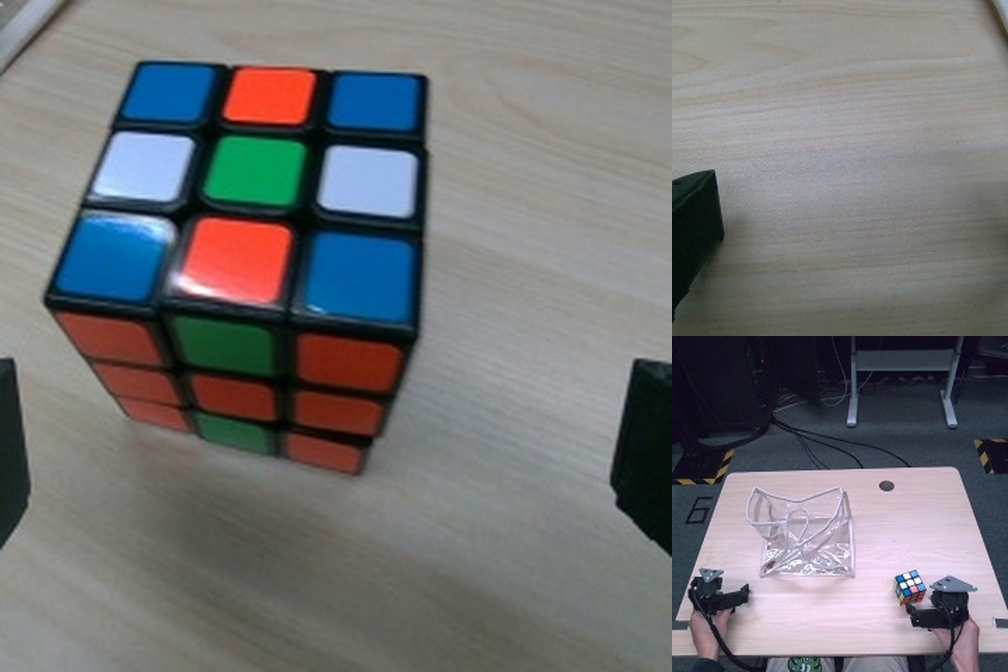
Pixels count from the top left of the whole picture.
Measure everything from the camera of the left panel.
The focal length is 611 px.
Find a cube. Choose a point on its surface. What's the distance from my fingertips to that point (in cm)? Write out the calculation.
Where the fingertips would meet: pixel (312, 371), depth ≈ 11.2 cm
Cube: pixel (247, 253), depth ≈ 9.2 cm
Ahead = object depth - fingertip depth = 9.2 - 11.2 = -2.0 cm
Right of the fingertips ≈ -1.1 cm
Down from the fingertips ≈ -1.9 cm
Distance = sqrt(ahead^2 + right^2 + down^2) = sqrt((-2.0)^2 + (-1.1)^2 + (-1.9)^2) = 3.0 cm
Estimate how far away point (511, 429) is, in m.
0.13
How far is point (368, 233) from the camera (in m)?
0.09
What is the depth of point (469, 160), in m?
0.17
